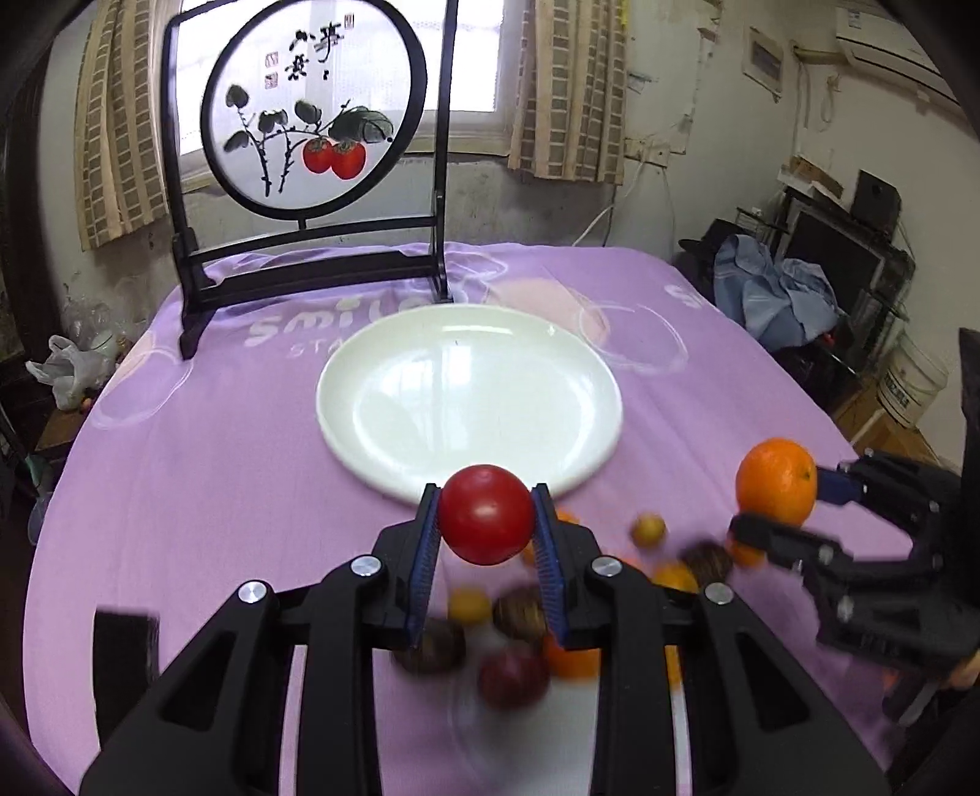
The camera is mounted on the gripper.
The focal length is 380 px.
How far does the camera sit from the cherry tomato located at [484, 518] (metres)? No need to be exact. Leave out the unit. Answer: 0.10
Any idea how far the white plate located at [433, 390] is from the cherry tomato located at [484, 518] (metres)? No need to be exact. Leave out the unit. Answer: 0.25
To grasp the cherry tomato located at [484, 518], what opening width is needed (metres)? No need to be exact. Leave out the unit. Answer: 0.03
